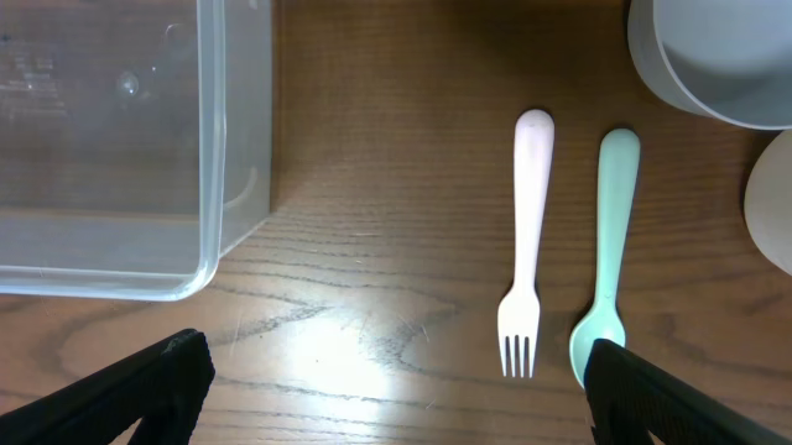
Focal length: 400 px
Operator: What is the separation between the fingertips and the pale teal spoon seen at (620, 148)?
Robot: 199 millimeters
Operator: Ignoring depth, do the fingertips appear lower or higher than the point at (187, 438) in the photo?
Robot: higher
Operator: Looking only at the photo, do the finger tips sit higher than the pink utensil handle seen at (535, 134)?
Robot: no
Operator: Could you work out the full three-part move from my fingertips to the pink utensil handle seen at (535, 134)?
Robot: right: 80 millimeters / up: 22 millimeters / forward: 156 millimeters
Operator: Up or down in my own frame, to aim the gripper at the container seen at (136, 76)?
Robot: up
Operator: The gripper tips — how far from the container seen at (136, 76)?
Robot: 241 millimeters
